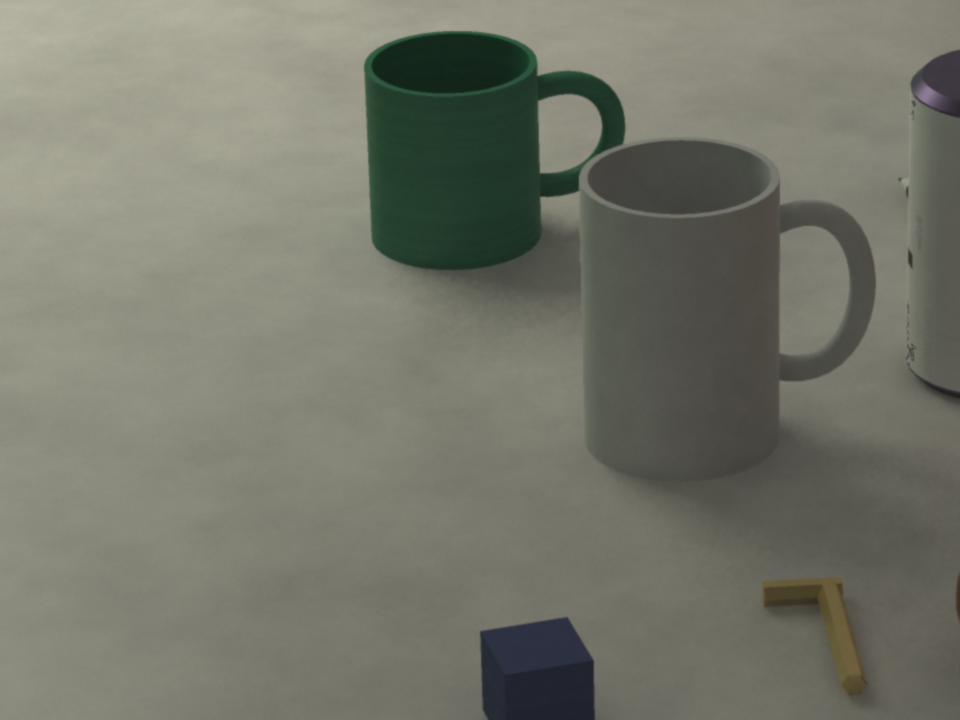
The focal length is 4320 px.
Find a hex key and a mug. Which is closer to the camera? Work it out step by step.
Hex key: pixel (832, 619), depth ≈ 147.7 cm
Mug: pixel (465, 147), depth ≈ 173.4 cm
Comparison: 147.7 < 173.4
Answer: hex key
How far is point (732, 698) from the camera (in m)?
1.447
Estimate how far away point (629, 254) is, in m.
1.553
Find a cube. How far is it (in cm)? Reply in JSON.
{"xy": [536, 672], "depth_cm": 140.8}
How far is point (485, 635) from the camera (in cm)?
142.9
